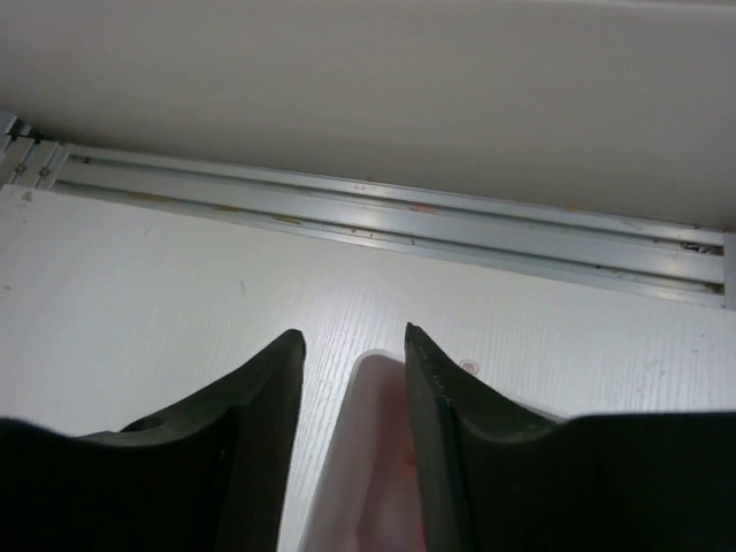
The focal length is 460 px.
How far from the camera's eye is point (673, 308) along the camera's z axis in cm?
29.7

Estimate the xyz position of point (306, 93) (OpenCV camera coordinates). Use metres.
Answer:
(-0.044, -0.127, 0.311)

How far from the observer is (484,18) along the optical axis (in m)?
0.226

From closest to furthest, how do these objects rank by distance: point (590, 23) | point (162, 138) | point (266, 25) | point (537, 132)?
1. point (590, 23)
2. point (266, 25)
3. point (537, 132)
4. point (162, 138)

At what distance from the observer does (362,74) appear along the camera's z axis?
0.281 m

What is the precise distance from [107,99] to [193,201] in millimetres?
106

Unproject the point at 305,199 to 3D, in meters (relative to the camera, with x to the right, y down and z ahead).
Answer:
(-0.055, -0.068, 0.386)

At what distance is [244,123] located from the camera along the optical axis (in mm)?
363

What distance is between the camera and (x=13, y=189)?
41.4 centimetres

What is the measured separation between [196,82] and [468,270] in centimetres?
24.0

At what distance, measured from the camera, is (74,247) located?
0.382 meters

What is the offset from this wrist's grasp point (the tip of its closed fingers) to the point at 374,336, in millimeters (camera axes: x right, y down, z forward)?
(8, 21, 170)

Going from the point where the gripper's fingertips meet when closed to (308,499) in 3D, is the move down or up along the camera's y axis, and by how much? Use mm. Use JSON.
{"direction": "down", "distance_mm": 121}

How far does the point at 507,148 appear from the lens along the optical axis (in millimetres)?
316

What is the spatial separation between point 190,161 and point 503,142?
11.04 inches

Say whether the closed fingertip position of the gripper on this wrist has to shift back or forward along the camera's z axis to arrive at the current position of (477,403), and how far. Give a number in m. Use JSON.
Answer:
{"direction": "back", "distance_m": 0.064}

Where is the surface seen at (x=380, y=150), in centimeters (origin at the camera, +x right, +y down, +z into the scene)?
(0.8, -10.1, 35.4)

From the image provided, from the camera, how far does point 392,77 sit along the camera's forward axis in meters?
0.279

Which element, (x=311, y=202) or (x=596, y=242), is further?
(x=311, y=202)

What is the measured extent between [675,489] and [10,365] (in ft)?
1.454

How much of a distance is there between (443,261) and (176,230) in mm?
219

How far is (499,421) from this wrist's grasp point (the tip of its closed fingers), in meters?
0.079

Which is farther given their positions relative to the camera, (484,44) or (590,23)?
(484,44)

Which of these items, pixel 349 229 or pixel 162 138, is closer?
pixel 349 229

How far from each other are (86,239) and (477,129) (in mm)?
330

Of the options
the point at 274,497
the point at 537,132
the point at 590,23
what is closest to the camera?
the point at 274,497

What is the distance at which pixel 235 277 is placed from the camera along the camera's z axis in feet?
1.152
